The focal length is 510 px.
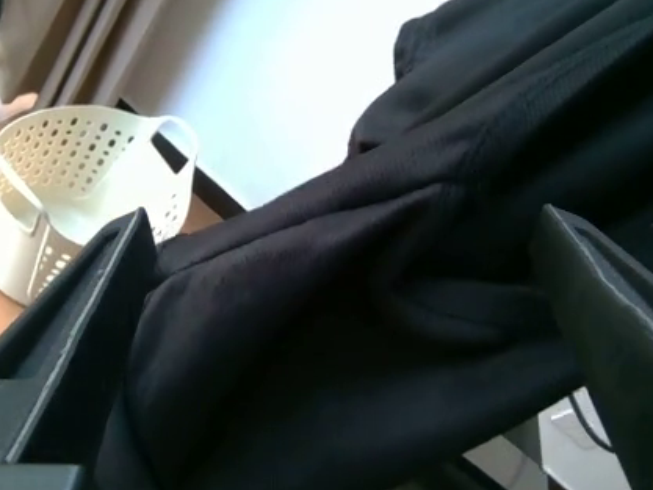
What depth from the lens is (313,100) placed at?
1.31 metres

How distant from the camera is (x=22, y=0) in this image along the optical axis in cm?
105.6

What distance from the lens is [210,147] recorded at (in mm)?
1469

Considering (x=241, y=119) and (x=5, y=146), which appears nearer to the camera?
(x=5, y=146)

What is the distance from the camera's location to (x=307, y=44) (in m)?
1.23

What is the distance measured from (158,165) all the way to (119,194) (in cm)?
13.9

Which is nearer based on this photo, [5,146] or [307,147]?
[5,146]

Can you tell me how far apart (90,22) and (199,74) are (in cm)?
28.9

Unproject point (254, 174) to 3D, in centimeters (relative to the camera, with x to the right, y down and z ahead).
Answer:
(-21.4, -20.9, 148.6)

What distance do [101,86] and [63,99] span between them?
0.10 m

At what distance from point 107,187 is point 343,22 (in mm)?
694

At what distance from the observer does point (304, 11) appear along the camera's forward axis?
1191 millimetres

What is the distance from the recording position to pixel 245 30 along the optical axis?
1.25 metres

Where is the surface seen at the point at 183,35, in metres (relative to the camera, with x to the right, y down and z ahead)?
(-0.368, -0.541, 1.285)

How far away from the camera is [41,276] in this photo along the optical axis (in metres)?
0.97

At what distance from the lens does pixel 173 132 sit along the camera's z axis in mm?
1400

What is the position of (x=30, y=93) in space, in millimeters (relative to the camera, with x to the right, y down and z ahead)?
(-780, -401, 1296)

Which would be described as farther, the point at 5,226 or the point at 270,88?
the point at 270,88

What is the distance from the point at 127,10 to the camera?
1.16 meters

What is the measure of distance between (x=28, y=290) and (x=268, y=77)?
0.76 m

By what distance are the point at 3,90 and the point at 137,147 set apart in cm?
40.2
